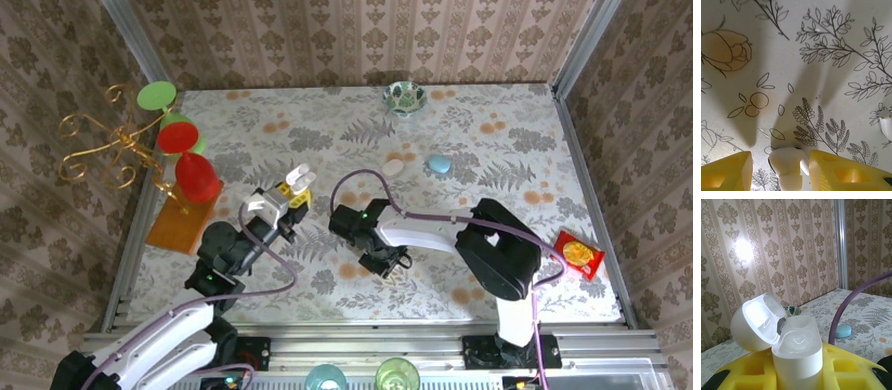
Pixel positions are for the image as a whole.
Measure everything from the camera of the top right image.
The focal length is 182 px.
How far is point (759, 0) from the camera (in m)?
0.062
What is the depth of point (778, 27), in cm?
6.8
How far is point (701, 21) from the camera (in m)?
0.061
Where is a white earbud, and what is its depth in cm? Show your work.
Pixel: (787, 168)
Edges: (783, 147), (801, 189)
Span in the image = sqrt((801 - 783)^2 + (189 - 147)^2) = 46 px
Physical span ≈ 2.3 cm
Depth = focal length * physical span / span in the image = 182 * 2.3 / 46 = 9.1 cm
